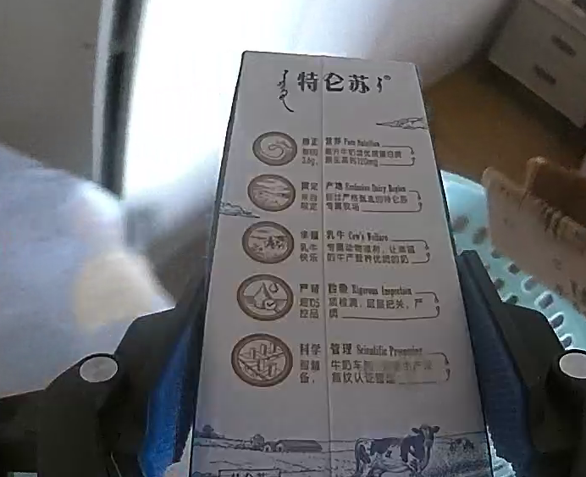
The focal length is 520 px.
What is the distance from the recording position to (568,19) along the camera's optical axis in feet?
5.40

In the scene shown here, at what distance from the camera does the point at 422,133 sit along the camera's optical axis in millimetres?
128

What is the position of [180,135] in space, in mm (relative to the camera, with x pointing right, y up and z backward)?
(-165, 146, -741)

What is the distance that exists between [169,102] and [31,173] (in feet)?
1.41

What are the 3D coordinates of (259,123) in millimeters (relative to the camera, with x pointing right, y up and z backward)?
(-8, 28, -128)

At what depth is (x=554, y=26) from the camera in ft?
5.46

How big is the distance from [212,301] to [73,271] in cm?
15.5

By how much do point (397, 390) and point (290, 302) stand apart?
0.091 ft

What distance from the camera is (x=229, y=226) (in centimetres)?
11.5

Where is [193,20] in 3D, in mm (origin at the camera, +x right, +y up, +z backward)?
(-122, 251, -569)

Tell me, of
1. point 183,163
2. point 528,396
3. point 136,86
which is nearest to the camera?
point 528,396

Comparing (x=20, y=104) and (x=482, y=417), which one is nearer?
(x=482, y=417)

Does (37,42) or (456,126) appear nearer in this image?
(37,42)

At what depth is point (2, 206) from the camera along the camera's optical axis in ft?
0.78

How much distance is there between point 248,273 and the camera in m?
0.11

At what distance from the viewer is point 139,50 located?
21.03 inches

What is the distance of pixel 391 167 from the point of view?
0.12 metres

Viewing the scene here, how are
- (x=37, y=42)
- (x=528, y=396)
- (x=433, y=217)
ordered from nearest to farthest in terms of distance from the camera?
1. (x=528, y=396)
2. (x=433, y=217)
3. (x=37, y=42)

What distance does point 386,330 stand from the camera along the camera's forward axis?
0.10 metres

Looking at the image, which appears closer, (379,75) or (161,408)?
(161,408)

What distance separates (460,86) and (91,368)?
198.3 cm

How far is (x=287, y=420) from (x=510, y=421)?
1.57 inches

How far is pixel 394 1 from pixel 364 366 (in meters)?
1.06
